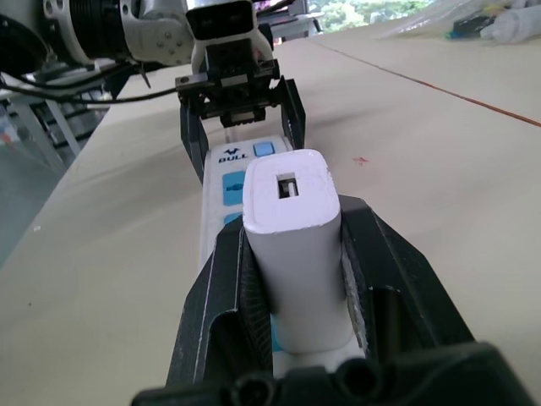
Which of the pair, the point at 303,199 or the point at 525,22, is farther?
the point at 525,22

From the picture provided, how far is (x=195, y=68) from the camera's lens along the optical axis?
24.5 centimetres

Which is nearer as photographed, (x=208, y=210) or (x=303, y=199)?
(x=303, y=199)

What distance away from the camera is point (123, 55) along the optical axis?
285 millimetres

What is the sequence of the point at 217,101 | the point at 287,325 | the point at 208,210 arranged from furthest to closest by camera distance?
the point at 217,101
the point at 208,210
the point at 287,325

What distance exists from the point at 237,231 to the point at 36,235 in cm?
21.9

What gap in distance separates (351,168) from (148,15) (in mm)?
200

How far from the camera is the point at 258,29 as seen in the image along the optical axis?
0.761 ft

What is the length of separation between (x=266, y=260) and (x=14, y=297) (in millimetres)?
184

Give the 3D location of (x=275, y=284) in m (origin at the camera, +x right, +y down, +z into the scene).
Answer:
(0.002, 0.019, 0.078)

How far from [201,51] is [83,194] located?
0.152 m

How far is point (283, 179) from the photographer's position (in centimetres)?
8.7

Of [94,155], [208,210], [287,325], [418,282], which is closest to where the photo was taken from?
[418,282]

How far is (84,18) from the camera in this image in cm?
25.9

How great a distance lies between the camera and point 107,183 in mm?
283

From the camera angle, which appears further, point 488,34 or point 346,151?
point 488,34

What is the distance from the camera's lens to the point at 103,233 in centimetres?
22.0

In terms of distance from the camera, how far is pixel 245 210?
0.255 feet

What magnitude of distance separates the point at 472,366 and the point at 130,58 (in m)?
0.324

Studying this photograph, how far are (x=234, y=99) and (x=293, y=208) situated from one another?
184 millimetres

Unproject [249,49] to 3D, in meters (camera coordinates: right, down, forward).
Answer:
(-0.011, -0.105, 0.227)

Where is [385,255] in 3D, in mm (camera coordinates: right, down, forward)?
(23, 10, 64)

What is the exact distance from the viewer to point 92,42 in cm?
27.1
